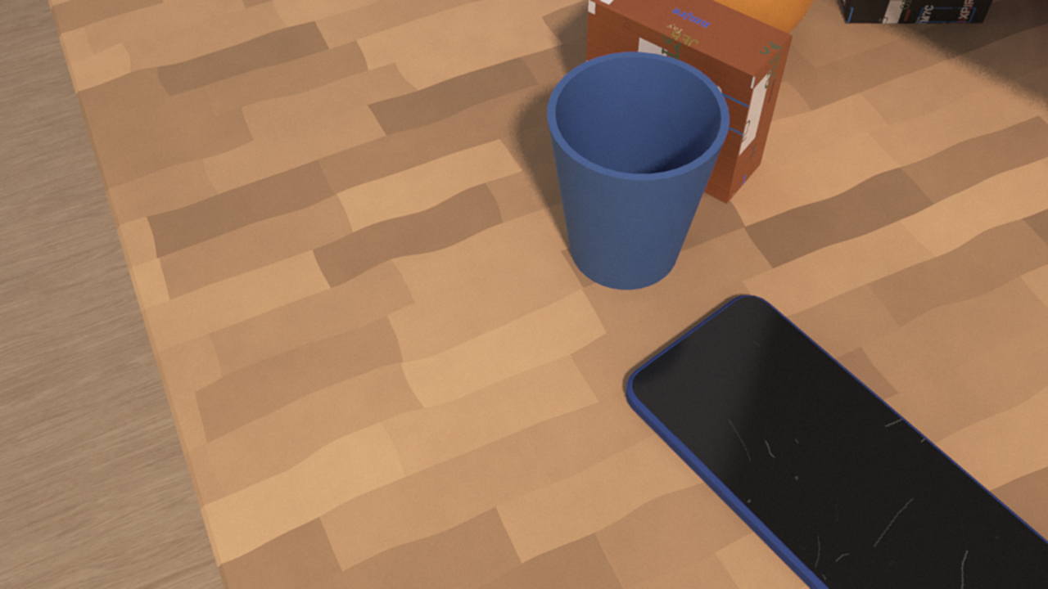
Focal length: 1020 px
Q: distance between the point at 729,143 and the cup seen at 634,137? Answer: 41 mm.
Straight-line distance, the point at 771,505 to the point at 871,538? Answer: 35 mm.
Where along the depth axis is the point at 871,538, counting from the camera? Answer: 354 mm.
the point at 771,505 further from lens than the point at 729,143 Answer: No.
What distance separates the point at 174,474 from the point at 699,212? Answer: 1130 mm.
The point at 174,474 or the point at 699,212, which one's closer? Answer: The point at 699,212.
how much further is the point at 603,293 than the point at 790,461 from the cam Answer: 56 mm.
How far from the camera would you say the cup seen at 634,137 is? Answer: 423 mm.
